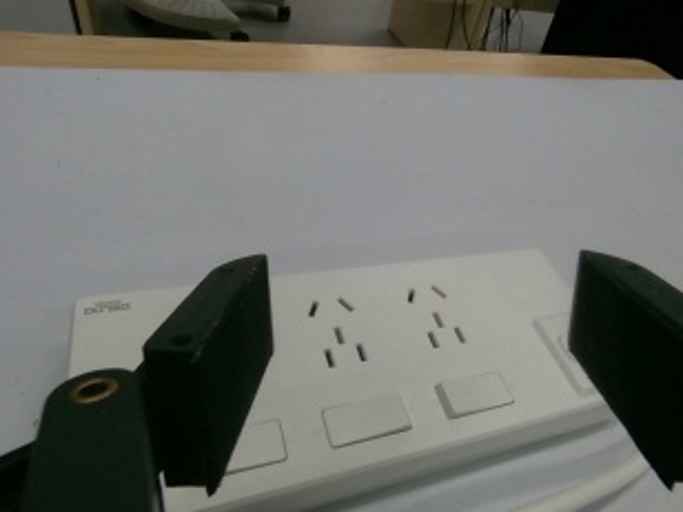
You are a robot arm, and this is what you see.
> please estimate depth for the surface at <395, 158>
Roughly 0.326 m from the viewpoint.
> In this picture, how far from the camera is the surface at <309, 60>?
Maybe 0.435 m.
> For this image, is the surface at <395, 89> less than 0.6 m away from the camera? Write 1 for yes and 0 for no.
1
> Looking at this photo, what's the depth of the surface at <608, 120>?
Depth: 0.437 m.
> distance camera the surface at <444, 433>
Around 0.166 m.
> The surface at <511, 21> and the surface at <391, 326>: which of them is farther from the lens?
My answer is the surface at <511, 21>.
